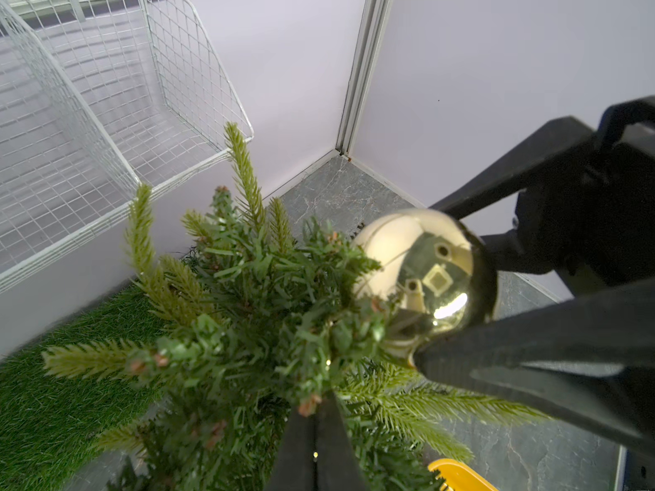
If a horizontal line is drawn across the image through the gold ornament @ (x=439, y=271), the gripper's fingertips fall below it.
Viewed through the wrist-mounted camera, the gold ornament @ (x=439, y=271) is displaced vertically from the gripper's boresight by 43 millimetres up.
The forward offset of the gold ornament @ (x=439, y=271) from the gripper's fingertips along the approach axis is 10 millimetres.
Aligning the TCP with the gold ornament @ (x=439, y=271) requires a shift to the right.
